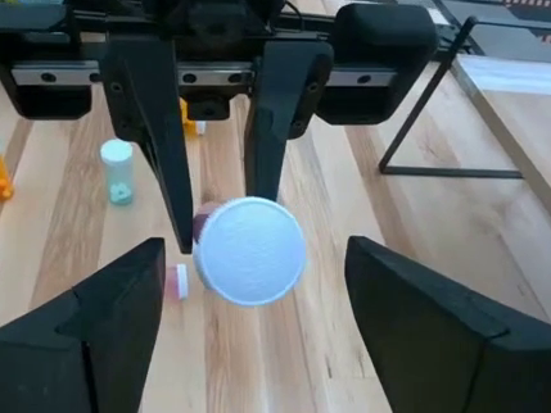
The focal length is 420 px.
1. Give the horizontal offset in the image from the fingertips to the white cap at (248,254). Report lengths in centimetres.
left by 0.4 centimetres
2. Quick one: depth of the white cap at (248,254), in centimetres?
9.7 centimetres
